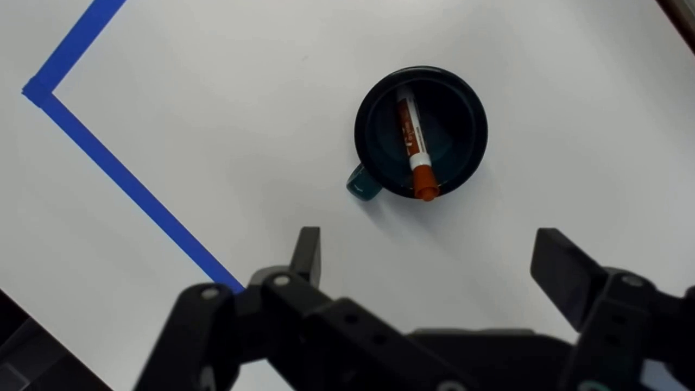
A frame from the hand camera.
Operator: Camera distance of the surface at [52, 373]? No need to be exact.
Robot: 98cm
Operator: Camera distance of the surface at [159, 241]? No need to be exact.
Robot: 47cm
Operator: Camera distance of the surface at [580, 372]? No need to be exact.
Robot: 7cm
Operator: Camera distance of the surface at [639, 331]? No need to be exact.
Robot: 9cm
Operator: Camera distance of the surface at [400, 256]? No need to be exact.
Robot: 44cm
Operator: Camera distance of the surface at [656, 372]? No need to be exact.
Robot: 41cm
